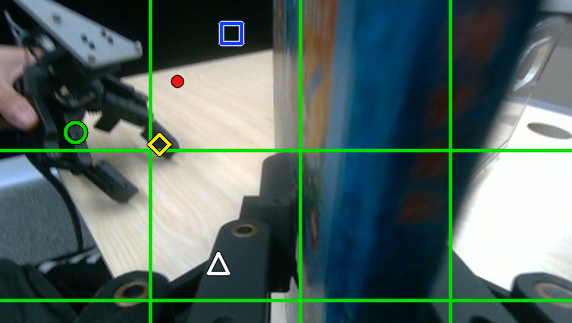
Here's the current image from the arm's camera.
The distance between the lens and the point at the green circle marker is 25.0 cm.
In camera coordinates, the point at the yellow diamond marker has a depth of 32.8 cm.
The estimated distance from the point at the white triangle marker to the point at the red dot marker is 52.7 cm.
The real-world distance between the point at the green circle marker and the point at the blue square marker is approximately 120.1 cm.
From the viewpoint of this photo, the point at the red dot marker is 53.4 cm away.
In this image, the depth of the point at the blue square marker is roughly 133.1 cm.
